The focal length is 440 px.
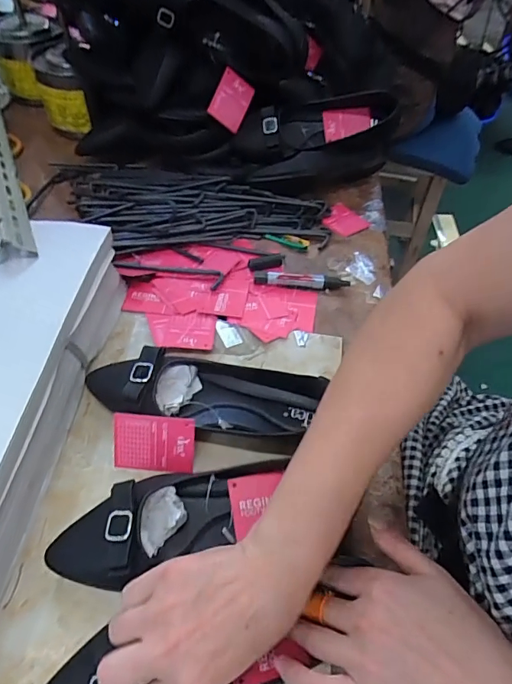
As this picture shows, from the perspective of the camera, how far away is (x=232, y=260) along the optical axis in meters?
0.584

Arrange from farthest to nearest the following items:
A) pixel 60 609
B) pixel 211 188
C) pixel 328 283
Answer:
pixel 211 188
pixel 328 283
pixel 60 609

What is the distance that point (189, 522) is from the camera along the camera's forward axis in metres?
0.368

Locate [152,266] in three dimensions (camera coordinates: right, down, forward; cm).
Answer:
(-13.4, -9.8, 56.9)

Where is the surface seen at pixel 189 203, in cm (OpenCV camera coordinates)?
(-9.6, -19.9, 62.8)

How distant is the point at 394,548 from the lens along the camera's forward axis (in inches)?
11.84

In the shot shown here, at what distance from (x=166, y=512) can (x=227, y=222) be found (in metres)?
0.403

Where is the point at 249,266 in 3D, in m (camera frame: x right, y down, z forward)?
(-0.009, -0.100, 0.583)

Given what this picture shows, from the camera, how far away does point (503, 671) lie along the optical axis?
0.238 meters

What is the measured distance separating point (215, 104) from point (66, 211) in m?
0.276

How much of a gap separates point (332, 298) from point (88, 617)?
41.8 centimetres

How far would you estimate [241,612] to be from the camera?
26.7 cm

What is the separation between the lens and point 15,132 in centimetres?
76.5

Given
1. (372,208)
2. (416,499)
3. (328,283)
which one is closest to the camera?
(416,499)

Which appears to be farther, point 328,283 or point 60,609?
point 328,283

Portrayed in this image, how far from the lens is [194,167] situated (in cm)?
69.9

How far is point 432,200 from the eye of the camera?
52.73 inches

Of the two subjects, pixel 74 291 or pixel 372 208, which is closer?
pixel 74 291

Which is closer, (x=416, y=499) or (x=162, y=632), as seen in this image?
(x=162, y=632)

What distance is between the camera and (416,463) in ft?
1.421

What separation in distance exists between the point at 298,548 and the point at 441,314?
7.10 inches

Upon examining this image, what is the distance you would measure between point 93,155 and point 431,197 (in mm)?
1027

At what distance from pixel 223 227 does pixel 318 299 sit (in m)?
0.173
